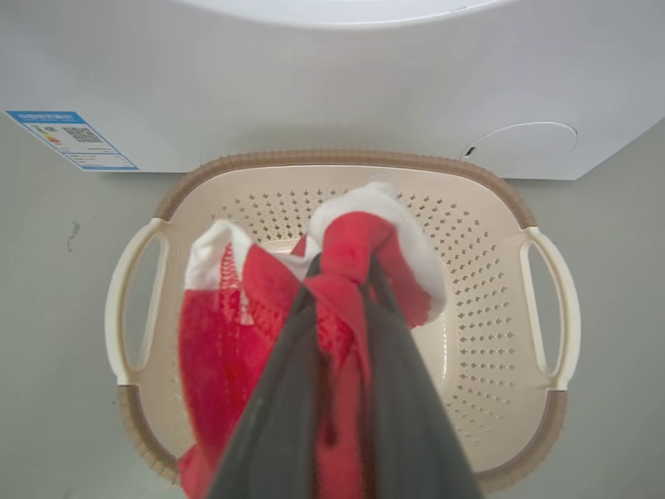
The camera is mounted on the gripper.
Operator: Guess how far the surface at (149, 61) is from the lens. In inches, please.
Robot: 9.9 inches from the camera.
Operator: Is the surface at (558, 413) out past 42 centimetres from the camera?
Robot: No
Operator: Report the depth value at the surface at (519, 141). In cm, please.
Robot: I'd estimate 32.6 centimetres.
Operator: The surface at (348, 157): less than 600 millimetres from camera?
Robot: Yes
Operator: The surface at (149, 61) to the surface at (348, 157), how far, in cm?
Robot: Looks like 16.5 centimetres.
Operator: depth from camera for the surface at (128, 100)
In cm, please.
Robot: Approximately 29.6 centimetres.
